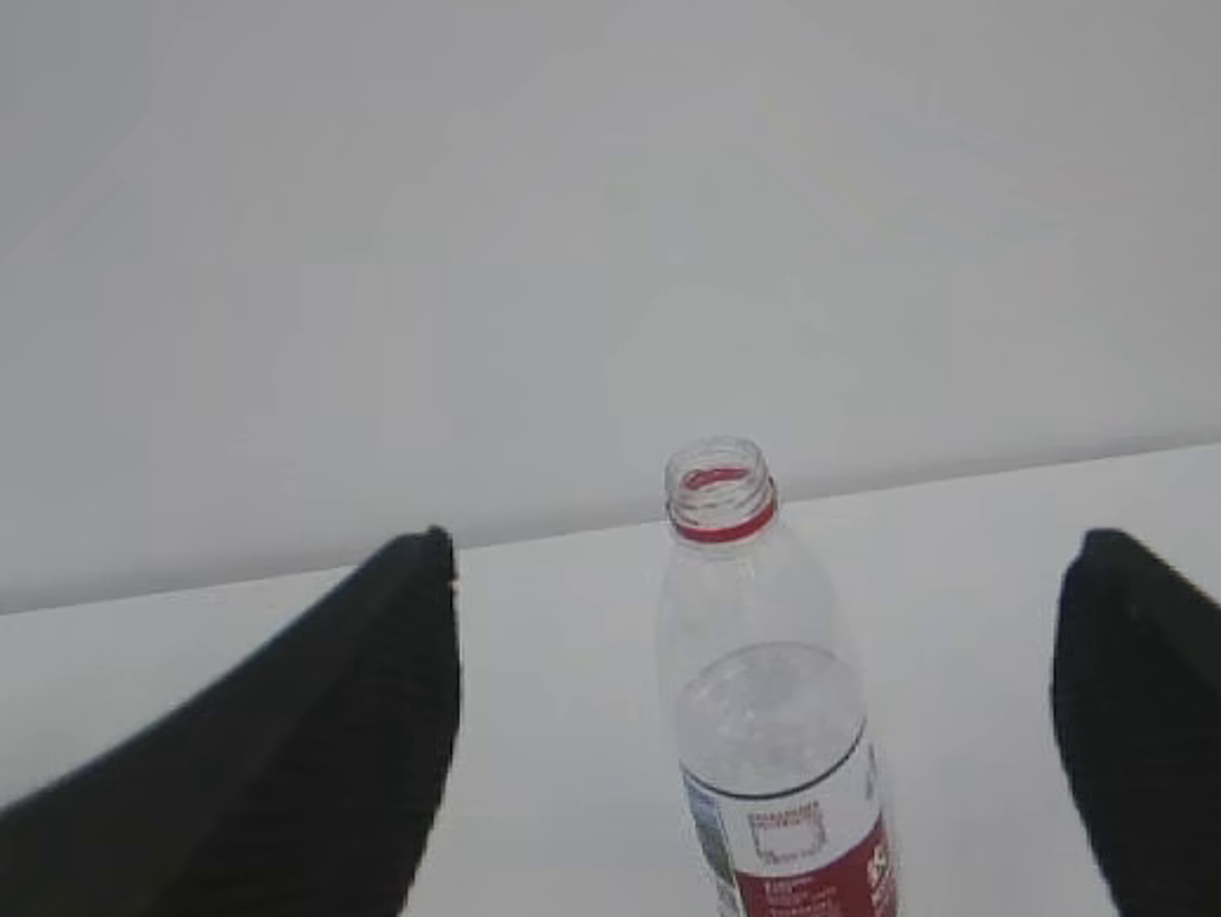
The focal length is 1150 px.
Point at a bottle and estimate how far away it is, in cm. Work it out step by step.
Position in the image: (762, 694)
Endpoints: (669, 721), (860, 678)
Span in the image = √((860 - 669)² + (721 - 678)²) = 196 px
Physical span ≈ 5.9 cm
Distance from the camera = focal length · physical span / span in the image = 1150 · 5.9 / 196 = 34.6 cm
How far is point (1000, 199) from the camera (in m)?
0.583
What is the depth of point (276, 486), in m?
0.659
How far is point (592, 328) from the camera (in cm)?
61.2
